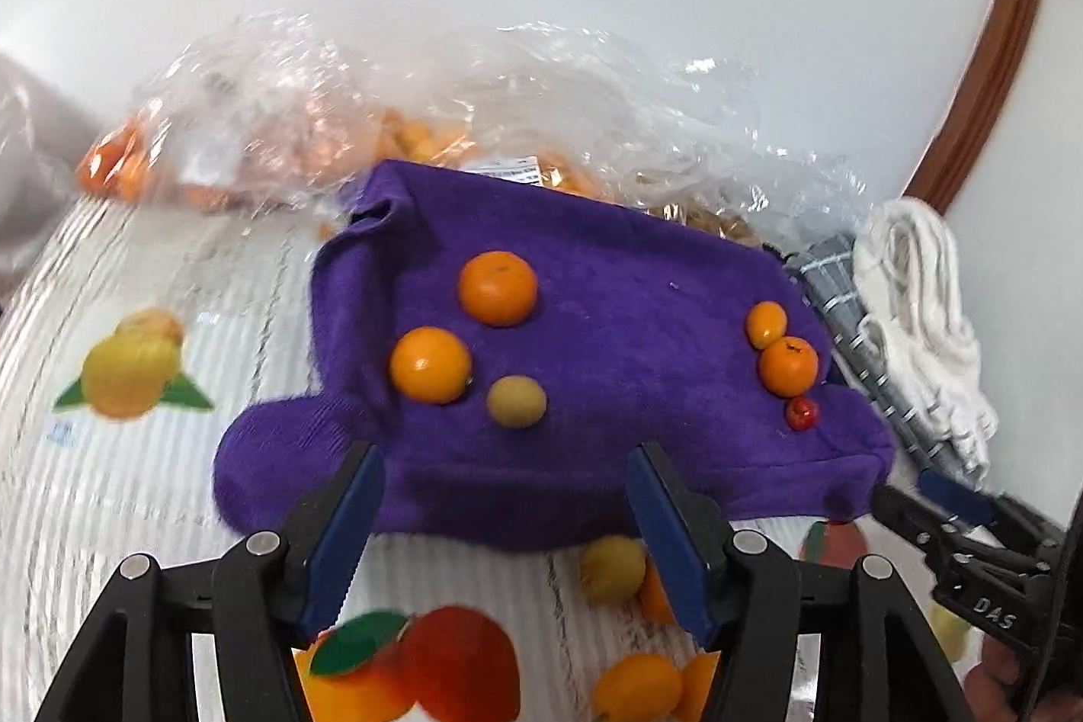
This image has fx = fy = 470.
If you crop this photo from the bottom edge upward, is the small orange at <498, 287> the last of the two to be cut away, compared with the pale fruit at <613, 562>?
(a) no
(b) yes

b

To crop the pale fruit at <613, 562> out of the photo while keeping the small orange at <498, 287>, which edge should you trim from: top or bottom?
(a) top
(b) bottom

b

